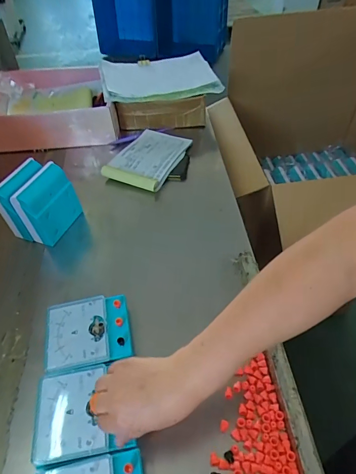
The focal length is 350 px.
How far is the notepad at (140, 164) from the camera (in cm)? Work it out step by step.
Edges: (101, 173), (192, 141)
Physical size ≈ 22.2 cm
Size in pixels = √((192 - 101)² + (173 - 141)²) = 96 px
Distance = focal length · physical size / size in pixels = 350 · 22.2 / 96 = 80.9 cm
